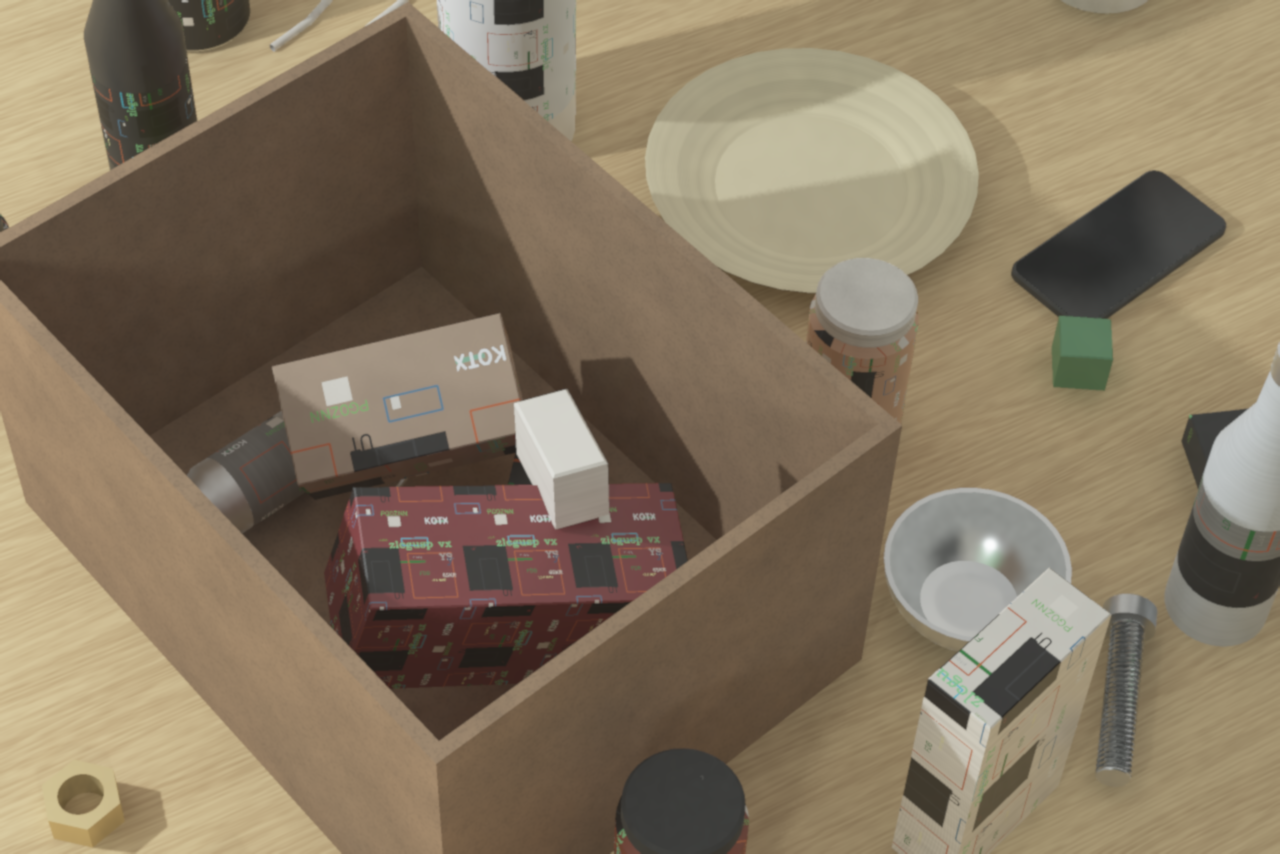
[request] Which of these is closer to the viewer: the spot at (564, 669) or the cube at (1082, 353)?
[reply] spot at (564, 669)
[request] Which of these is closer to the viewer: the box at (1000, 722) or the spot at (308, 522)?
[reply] box at (1000, 722)
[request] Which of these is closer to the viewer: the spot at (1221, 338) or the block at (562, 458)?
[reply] block at (562, 458)
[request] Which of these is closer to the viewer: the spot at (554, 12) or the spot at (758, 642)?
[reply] spot at (758, 642)
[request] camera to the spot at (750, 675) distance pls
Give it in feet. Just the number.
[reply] 4.5
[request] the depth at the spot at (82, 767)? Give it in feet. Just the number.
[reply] 4.6
